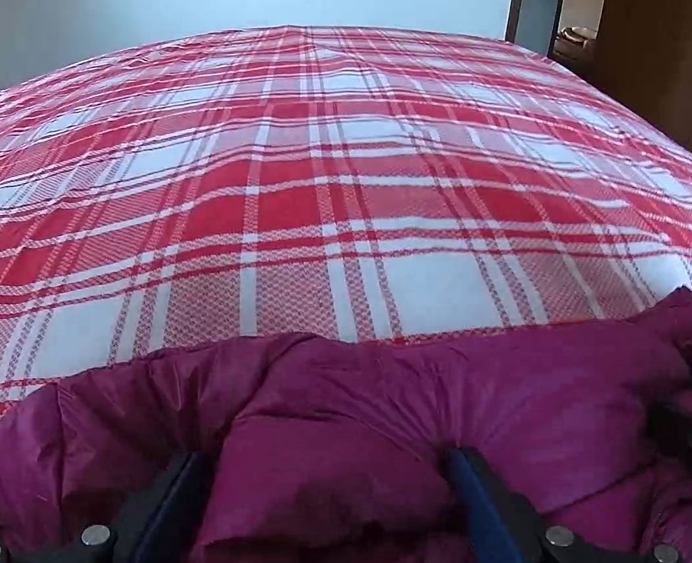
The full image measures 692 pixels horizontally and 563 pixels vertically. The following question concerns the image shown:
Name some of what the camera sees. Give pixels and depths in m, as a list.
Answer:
- plaid bedspread (288, 170): 0.233 m

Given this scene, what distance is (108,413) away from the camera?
0.108m

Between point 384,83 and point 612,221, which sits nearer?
point 612,221

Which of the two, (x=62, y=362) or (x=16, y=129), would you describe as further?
(x=16, y=129)

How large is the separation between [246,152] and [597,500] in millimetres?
262

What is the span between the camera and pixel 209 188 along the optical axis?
22.3 centimetres

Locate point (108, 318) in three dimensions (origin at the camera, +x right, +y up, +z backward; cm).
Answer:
(-10.4, -1.3, -15.5)

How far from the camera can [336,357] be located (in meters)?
0.117

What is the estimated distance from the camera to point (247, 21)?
1.502 metres

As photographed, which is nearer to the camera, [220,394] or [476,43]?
[220,394]

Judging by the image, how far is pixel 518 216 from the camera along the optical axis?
0.213 meters

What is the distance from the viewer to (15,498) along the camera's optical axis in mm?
81

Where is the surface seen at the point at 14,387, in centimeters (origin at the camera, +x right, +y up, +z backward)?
(-14.4, -3.9, -12.7)

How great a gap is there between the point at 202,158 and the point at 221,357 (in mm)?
186

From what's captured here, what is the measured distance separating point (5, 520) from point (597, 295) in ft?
0.868

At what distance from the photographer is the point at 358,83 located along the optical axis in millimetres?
402

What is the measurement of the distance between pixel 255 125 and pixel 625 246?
0.273 metres

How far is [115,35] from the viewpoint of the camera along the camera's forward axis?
1360 mm
